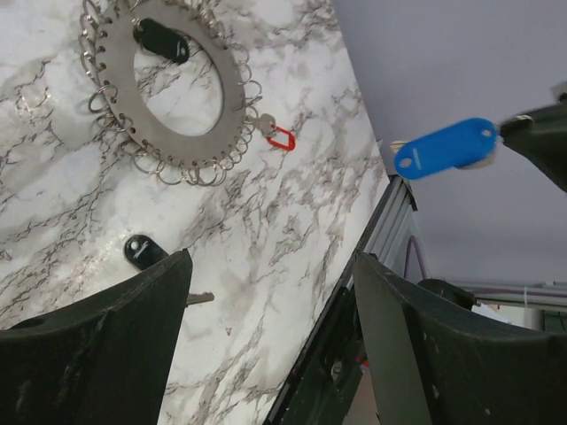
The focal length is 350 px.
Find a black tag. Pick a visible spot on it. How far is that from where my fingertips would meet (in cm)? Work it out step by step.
Where the fingertips would meet: at (271, 260), depth ≈ 14.9 cm
Black tag: at (158, 39), depth ≈ 26.3 cm
Forward = object depth - fingertip depth = 26.3 - 14.9 = 11.4 cm
Right of the fingertips ≈ -9.1 cm
Down from the fingertips ≈ -15.4 cm
Distance = sqrt(forward^2 + right^2 + down^2) = sqrt(11.4^2 + (-9.1)^2 + (-15.4)^2) = 21.2 cm
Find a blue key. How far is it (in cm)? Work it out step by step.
Pixel: (463, 143)
Edge pixels: (439, 130), (454, 167)
Size in the image = sqrt((454 - 439)^2 + (167 - 130)^2) = 40 px
True size ≈ 1.9 cm
Depth = focal length * true size / size in the image = 350 * 1.9 / 40 = 16.6 cm
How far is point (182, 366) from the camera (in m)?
0.278
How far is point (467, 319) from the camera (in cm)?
7.8
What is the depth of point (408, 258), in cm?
69.2
